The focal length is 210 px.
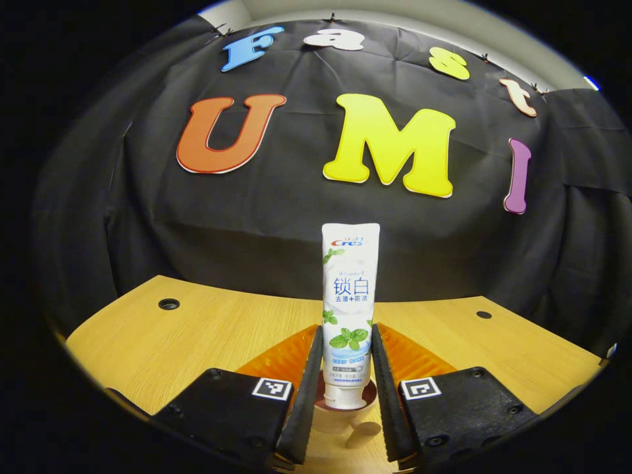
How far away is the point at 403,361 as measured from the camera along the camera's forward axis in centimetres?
8.0

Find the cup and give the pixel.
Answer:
(336, 421)

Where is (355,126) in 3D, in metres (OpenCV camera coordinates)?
(0.087, -0.315, 0.456)

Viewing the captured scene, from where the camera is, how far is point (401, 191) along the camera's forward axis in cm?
47.2

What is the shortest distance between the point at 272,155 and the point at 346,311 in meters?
0.464

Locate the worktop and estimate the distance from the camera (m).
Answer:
(208, 329), 0.320 m

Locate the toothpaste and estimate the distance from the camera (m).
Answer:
(348, 309), 0.109 m

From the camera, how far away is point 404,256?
49.8cm

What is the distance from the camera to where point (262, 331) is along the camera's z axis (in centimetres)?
35.2

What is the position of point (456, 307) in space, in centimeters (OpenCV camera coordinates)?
(40.9, 24.2, 48.9)

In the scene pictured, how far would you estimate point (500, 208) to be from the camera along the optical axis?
46.2 centimetres

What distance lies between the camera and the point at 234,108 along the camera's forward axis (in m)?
0.453

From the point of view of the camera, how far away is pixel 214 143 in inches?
18.12

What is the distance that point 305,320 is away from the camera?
416 mm

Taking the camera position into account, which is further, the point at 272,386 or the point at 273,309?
the point at 273,309

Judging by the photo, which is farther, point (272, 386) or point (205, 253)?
point (205, 253)

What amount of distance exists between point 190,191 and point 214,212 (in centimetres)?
10.0

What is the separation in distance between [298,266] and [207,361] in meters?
0.323

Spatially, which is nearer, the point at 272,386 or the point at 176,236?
the point at 272,386

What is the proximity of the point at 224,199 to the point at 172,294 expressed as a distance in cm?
29.4
